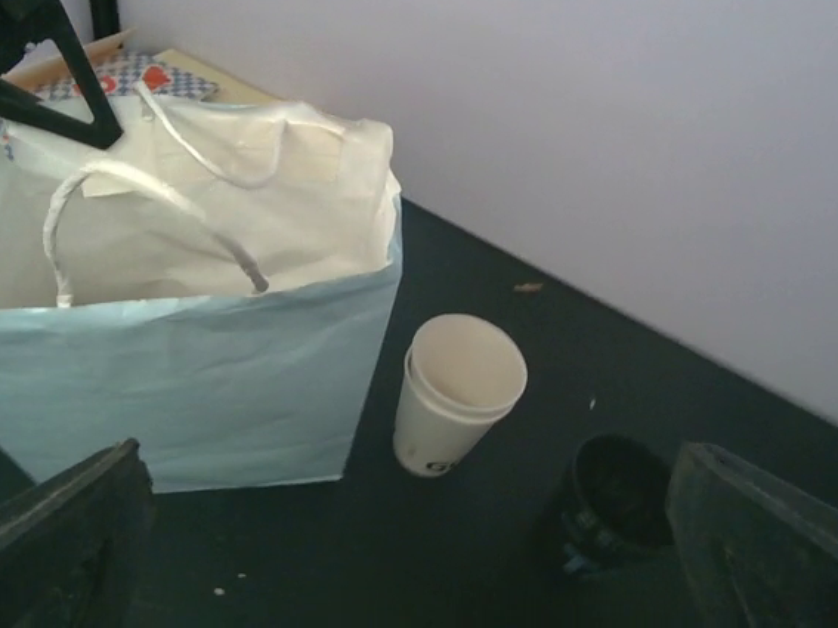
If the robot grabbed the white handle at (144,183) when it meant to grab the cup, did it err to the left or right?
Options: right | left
left
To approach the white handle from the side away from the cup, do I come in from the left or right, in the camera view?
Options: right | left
left
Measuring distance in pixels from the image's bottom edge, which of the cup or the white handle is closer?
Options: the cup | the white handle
the cup
